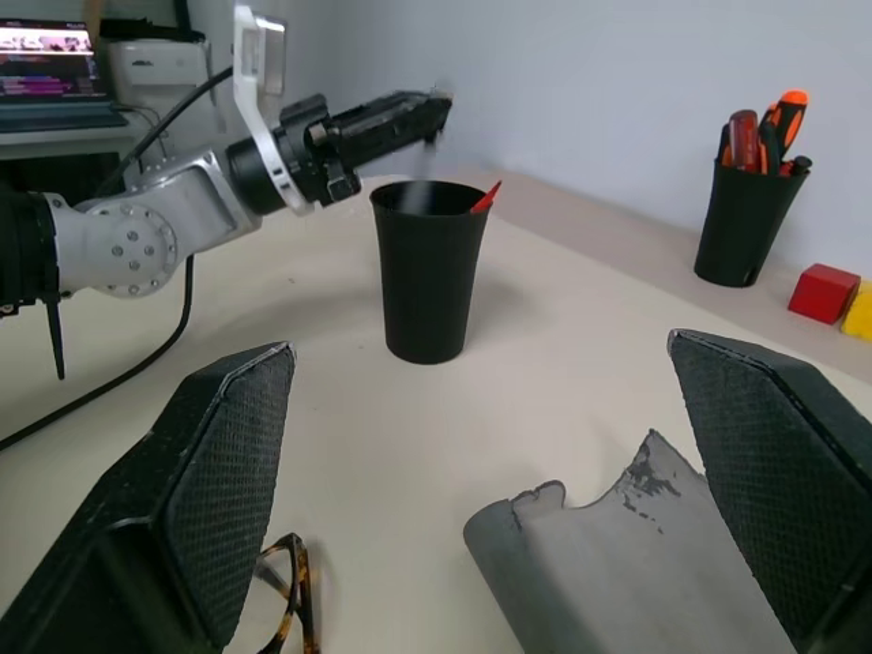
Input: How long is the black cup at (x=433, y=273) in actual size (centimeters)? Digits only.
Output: 13.0
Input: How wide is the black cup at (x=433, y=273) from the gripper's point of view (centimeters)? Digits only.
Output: 6.3
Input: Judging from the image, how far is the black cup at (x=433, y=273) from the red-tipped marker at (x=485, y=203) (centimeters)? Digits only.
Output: 5.6
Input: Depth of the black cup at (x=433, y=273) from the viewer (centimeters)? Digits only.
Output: 34.7
